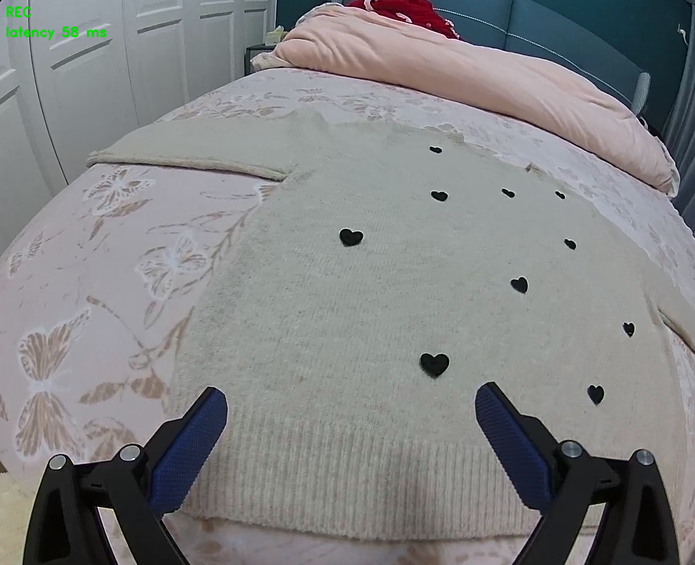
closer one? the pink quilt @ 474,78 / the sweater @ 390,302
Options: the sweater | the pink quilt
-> the sweater
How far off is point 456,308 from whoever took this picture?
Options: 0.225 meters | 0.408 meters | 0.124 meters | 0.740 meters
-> 0.225 meters
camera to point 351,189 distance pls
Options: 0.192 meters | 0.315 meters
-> 0.315 meters
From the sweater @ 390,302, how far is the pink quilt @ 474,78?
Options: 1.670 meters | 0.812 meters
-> 0.812 meters
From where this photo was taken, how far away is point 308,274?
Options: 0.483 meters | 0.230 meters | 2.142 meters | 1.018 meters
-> 0.230 meters
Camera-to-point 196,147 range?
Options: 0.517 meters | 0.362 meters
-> 0.362 meters
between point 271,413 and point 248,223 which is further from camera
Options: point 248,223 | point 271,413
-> point 248,223
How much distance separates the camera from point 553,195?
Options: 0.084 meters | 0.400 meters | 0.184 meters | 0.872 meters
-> 0.400 meters
